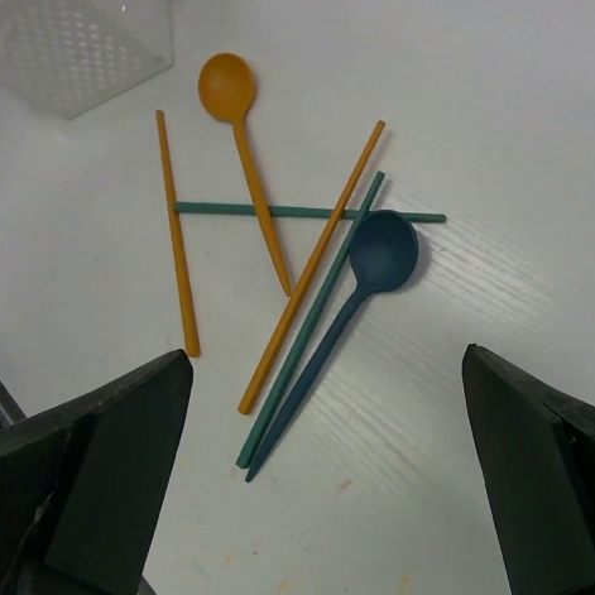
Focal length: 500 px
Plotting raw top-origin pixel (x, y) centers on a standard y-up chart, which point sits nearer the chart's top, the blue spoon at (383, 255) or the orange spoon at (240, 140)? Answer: The blue spoon.
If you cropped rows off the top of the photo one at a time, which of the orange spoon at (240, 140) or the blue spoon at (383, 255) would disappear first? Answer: The orange spoon.
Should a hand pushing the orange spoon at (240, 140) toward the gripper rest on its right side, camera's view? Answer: No.
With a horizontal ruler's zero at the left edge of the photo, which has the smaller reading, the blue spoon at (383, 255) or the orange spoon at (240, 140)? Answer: The orange spoon.
